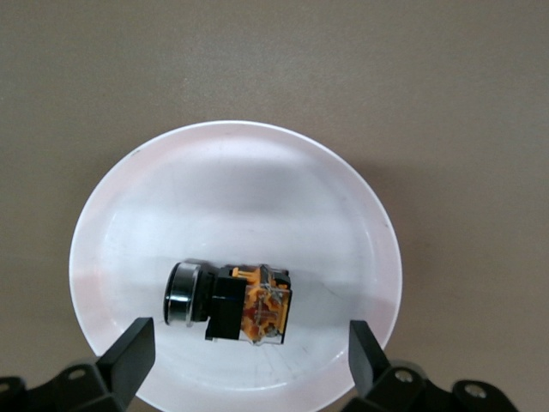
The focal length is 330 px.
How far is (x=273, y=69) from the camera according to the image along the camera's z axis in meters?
0.179

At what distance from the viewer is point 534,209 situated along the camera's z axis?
194 mm

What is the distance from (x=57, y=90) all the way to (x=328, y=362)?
225 mm

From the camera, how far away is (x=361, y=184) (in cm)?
17.2

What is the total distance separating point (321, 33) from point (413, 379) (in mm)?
165

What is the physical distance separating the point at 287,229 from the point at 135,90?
11.5cm

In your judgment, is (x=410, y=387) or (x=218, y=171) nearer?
(x=410, y=387)

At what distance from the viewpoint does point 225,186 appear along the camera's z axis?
0.618 feet

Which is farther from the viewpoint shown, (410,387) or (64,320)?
(64,320)

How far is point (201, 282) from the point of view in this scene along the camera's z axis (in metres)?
0.180

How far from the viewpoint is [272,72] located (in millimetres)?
180

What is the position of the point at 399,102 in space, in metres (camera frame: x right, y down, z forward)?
(0.068, -0.058, 0.183)

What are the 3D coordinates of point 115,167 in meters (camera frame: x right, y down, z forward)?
(-0.082, -0.020, 0.169)

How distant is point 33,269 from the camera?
0.669 feet

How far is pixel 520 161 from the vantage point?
189 millimetres

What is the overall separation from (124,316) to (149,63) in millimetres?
148

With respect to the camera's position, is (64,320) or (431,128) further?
(64,320)
